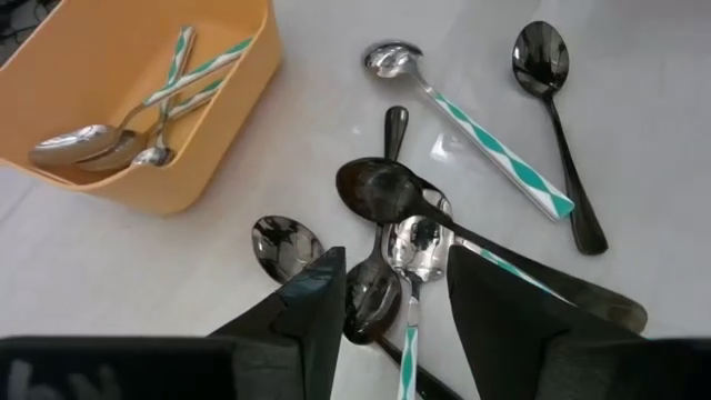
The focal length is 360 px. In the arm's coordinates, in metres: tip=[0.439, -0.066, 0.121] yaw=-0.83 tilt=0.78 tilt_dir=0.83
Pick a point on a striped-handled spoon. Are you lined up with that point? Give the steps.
Striped-handled spoon: at (417, 247)
Where the gripper would land if lowered vertically: (394, 316)
Offset right in the picture ≈ 0.016 m
Offset up in the picture ≈ 0.042 m
Picture right, in the arm's axes = (cos(yaw), sin(yaw)) = (cos(-0.83), sin(-0.83)) = (0.675, -0.738)
Picture up, in the arm's axes = (-sin(yaw), cos(yaw)) = (0.738, 0.675)
Move = offset right * picture right + offset up * picture up = 0.016 * (0.675, -0.738) + 0.042 * (0.738, 0.675) = (0.042, 0.017) m
Target = tip + move = (0.439, -0.066) + (0.042, 0.017) = (0.481, -0.049) m
Length of the move = sqrt(0.042^2 + 0.017^2) = 0.045 m
Lined up (within 0.02 m)? 0.045 >= 0.02, so no
